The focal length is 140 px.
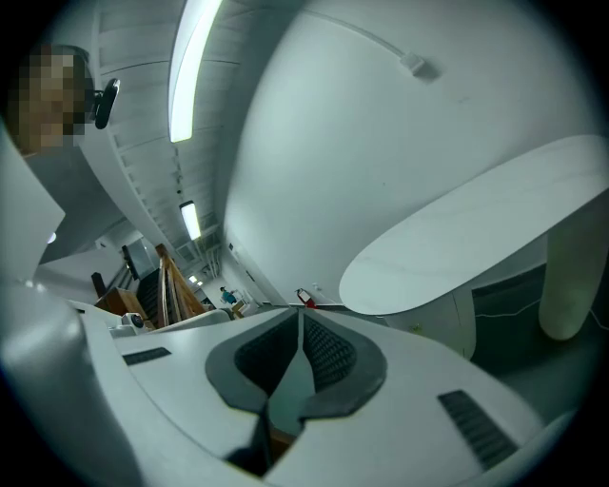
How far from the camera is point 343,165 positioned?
0.823m

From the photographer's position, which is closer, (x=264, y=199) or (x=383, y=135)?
(x=383, y=135)

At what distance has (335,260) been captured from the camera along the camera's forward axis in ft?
4.240

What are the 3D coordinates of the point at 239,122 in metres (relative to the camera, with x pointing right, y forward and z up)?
(-0.668, 1.154, 1.223)

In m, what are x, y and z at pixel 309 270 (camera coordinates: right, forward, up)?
(0.062, 1.643, -0.345)

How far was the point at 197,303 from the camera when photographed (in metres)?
1.905

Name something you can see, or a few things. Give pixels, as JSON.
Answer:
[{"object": "white curved table", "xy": [476, 228]}]

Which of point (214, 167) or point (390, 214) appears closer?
point (390, 214)

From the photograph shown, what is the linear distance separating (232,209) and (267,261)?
1010 millimetres

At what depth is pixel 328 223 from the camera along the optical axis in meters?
1.127

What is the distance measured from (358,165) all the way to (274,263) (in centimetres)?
175.4

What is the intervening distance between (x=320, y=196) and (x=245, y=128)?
41.56 inches

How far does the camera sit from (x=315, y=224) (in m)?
1.224

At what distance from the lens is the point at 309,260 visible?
1.537 meters

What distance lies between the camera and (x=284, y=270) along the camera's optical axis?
80.44 inches

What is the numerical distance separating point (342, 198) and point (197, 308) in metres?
2.579

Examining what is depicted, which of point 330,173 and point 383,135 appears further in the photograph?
point 330,173

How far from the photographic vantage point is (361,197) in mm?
855
